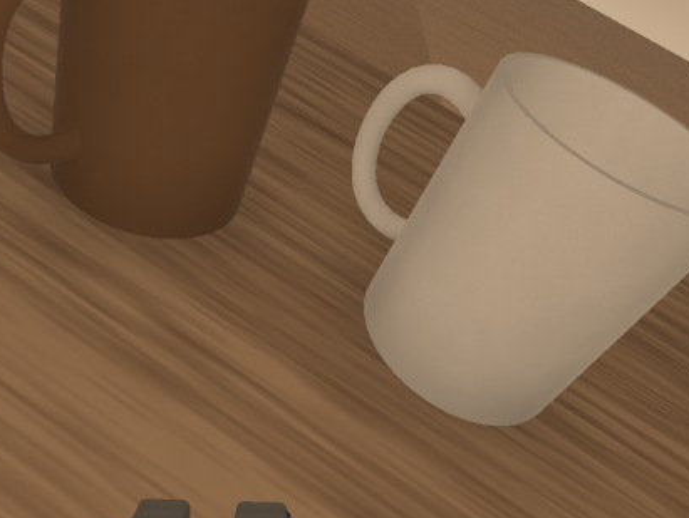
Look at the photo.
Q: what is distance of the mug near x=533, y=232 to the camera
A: 187 millimetres
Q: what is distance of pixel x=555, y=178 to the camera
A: 178 millimetres
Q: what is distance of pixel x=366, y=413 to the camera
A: 217 millimetres
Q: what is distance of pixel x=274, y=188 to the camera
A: 296 millimetres
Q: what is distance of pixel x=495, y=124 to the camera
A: 193 millimetres
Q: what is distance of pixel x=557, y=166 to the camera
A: 177 millimetres
